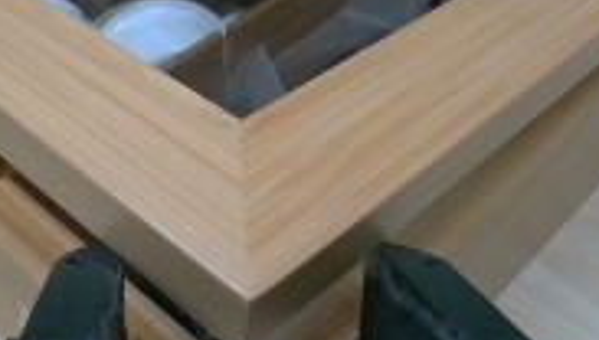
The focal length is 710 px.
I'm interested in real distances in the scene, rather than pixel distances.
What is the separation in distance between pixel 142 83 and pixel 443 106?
1.68 inches

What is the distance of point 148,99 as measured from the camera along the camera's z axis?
0.100 meters

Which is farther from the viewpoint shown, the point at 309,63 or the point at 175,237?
the point at 309,63

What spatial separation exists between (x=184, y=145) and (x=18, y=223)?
5.4 cm

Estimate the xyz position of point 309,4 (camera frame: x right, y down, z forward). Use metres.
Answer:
(0.002, -0.045, 0.203)

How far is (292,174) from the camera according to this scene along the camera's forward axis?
0.091 meters

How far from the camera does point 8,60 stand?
107 mm

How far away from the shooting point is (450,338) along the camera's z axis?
2.95 inches

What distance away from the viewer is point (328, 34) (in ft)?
0.684

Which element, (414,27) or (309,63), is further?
(309,63)

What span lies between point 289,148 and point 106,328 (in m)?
0.035

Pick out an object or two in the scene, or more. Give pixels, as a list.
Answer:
- glass-topped lid (234, 184)

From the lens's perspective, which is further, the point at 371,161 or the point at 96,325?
the point at 371,161

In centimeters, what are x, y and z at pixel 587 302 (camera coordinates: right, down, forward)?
(8.4, 4.0, 22.3)

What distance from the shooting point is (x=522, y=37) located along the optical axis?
0.420 feet

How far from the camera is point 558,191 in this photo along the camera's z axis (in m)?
0.204

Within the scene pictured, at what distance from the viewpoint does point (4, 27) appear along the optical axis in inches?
4.59

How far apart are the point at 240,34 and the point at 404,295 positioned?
116 millimetres
